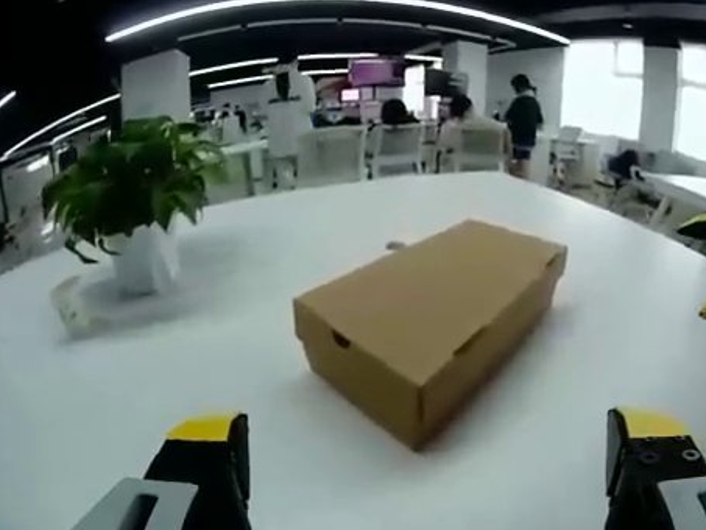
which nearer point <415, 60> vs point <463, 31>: Point <463, 31>
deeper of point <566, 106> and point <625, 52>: Point <566, 106>
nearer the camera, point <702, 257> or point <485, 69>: Point <702, 257>
